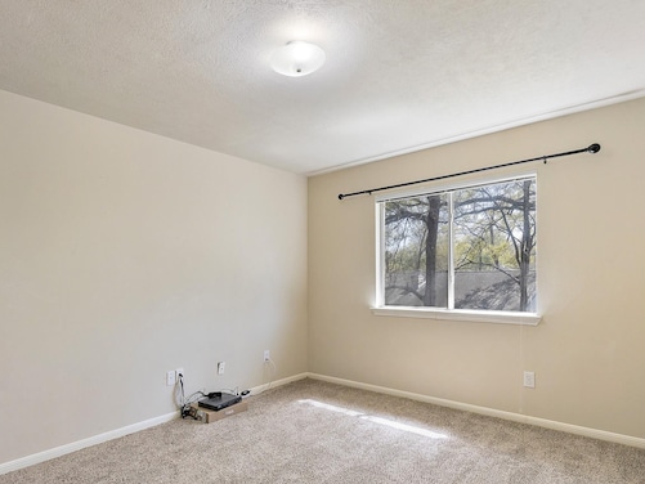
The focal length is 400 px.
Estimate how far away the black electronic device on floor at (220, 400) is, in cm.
335.7
